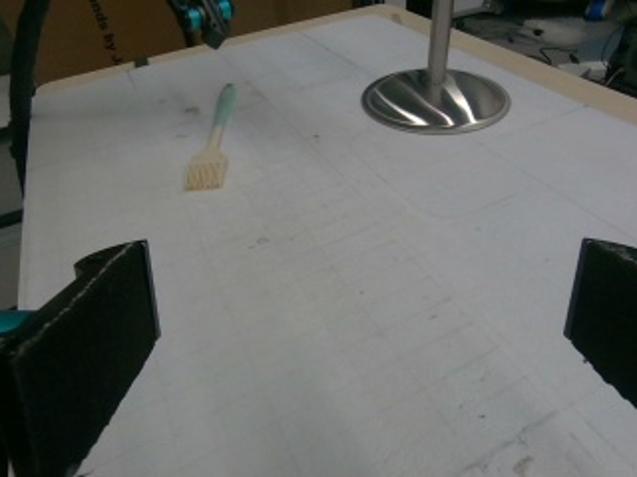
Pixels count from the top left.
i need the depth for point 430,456 0.191 m
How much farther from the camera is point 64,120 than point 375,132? 0.075 m
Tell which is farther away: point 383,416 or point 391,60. Point 391,60
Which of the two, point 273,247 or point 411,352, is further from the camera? Point 273,247
